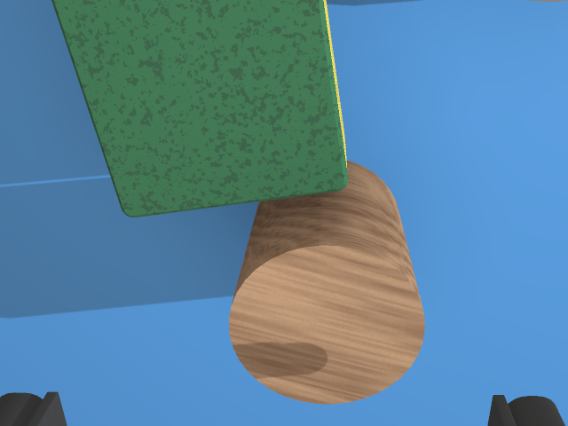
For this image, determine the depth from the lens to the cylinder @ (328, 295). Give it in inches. 5.3 in.
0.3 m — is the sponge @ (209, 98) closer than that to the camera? Yes.
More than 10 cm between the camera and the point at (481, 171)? Yes.
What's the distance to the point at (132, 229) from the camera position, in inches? 7.7 in.
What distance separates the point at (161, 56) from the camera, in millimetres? 135 mm.
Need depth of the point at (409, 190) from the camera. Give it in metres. 0.183 m.
